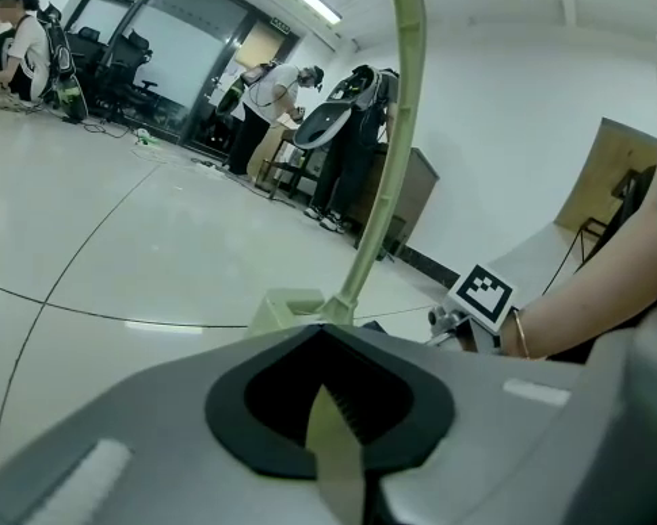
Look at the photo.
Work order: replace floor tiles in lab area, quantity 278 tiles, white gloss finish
Distance between the spot at pixel x=409, y=88 and the spot at pixel x=454, y=104 please
(in metres)
Answer:
Approximately 2.16 m.
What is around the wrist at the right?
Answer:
A thin bracelet
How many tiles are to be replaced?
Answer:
278 tiles
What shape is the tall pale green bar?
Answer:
Long and curved
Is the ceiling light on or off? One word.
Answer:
On
